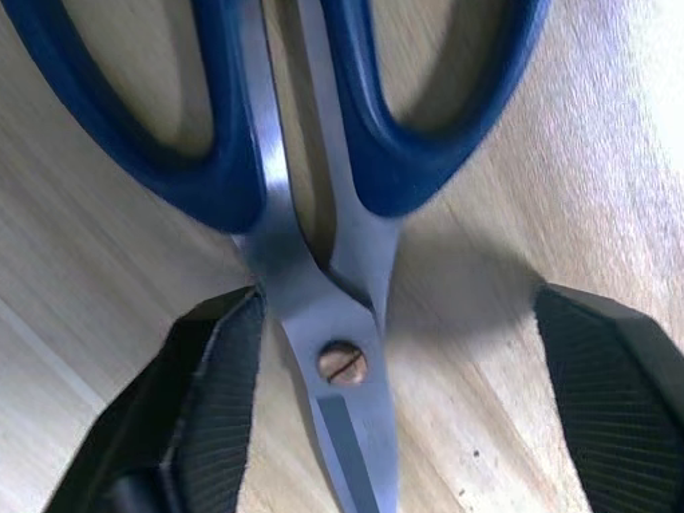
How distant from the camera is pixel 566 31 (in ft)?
0.273

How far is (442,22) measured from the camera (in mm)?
83

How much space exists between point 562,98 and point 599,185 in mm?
18

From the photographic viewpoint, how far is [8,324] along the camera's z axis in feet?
0.386

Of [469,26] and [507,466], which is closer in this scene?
[469,26]

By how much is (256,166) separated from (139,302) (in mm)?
42

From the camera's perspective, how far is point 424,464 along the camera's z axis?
128 mm

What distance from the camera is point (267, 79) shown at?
0.084 m

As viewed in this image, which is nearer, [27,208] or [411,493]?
[27,208]

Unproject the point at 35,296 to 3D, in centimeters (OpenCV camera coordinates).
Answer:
(-6.6, 0.9, 11.3)

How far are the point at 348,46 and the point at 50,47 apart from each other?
4.6cm

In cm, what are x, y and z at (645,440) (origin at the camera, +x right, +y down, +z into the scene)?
(3.9, 2.3, 6.6)

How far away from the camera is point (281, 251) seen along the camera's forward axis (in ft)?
0.320

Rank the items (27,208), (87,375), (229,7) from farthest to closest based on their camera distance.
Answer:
(87,375), (27,208), (229,7)

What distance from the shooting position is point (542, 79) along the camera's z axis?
8.7cm

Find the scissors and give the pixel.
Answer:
[313,161]

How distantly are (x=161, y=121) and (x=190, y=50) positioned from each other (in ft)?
0.045

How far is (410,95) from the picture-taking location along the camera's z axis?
0.089 meters
